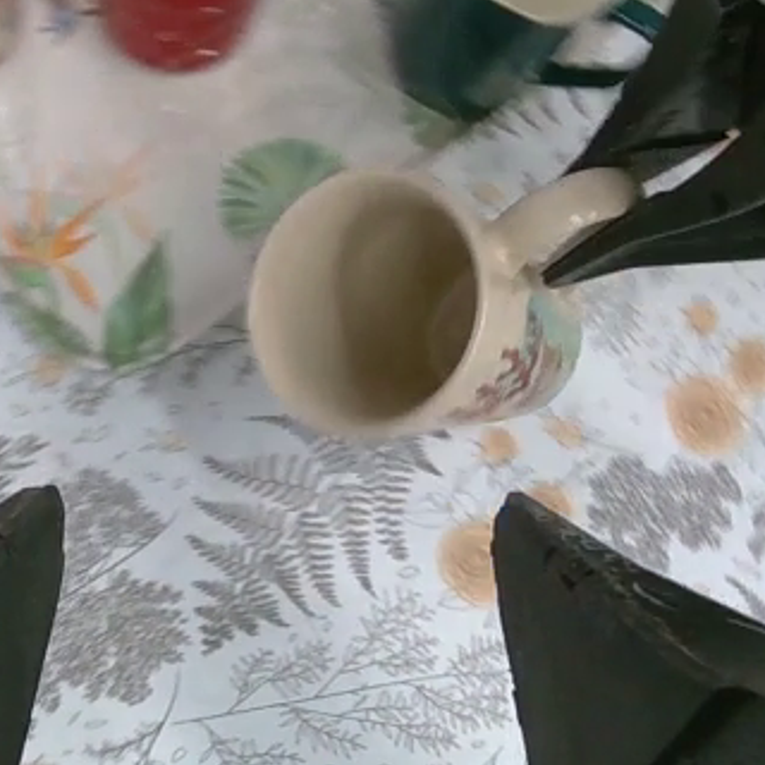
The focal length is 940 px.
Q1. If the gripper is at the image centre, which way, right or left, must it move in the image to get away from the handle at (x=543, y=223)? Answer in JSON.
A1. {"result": "left"}

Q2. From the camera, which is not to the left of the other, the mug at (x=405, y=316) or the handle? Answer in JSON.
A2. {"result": "the handle"}

